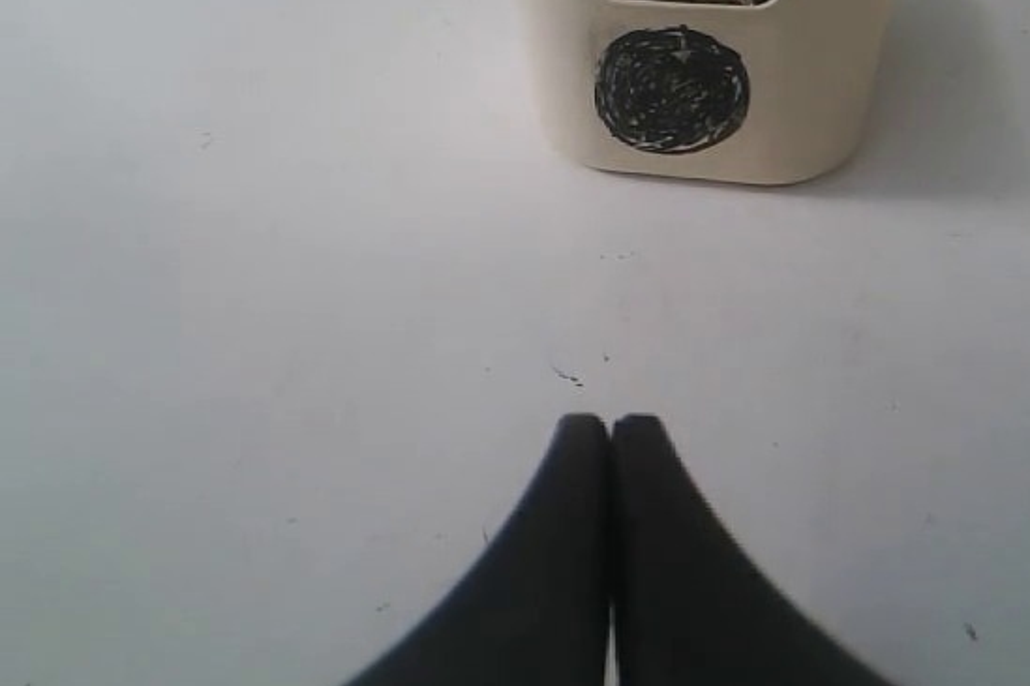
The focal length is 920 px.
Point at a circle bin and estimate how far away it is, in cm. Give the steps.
Position in the image: (743, 94)
Opposite edges: (520, 6), (890, 6)
Apparent size = 890 - 520 = 370 px
Physical size ≈ 15.1 cm
Depth = focal length * physical size / apparent size = 920 * 15.1 / 370 = 37.5 cm
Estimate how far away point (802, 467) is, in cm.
29.9
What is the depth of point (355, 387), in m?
0.336
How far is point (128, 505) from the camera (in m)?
0.300
